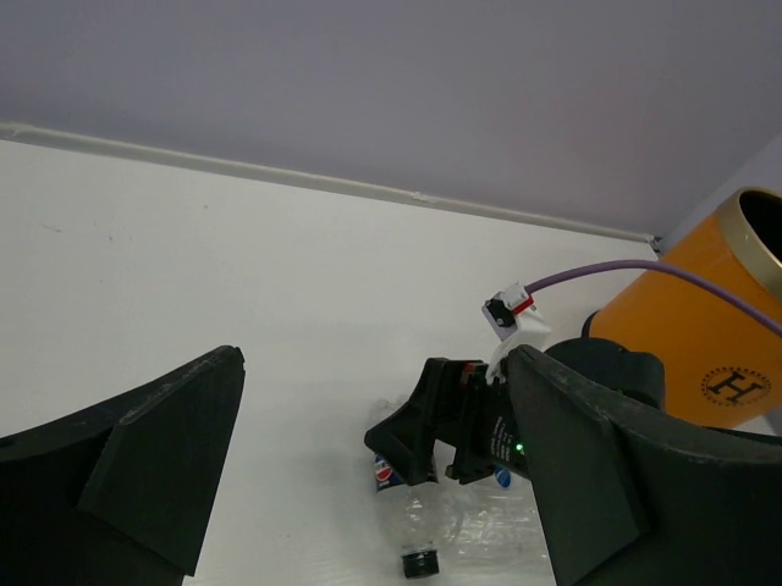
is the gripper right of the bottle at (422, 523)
Nope.
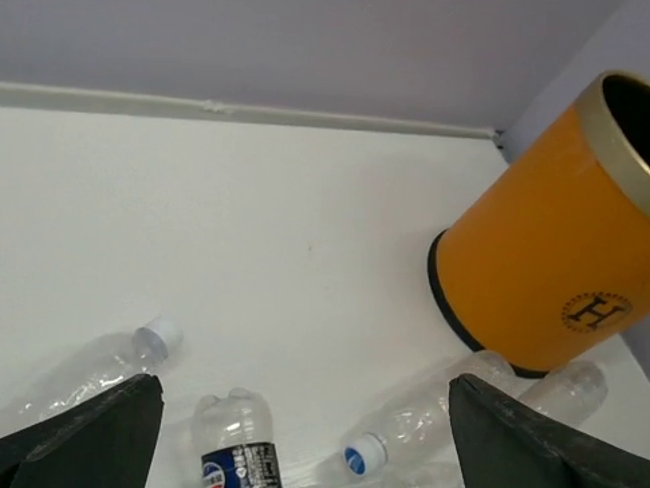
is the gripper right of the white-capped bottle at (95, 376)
Yep.
